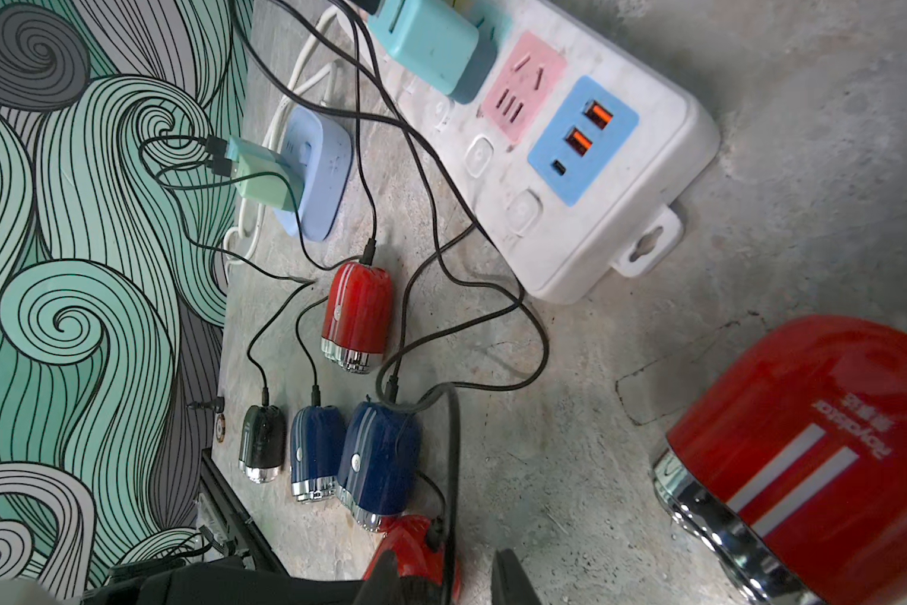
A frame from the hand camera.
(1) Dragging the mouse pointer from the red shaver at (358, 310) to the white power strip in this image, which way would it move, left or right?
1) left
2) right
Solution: 2
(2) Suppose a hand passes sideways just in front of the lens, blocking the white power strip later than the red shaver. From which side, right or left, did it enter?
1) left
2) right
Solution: 1
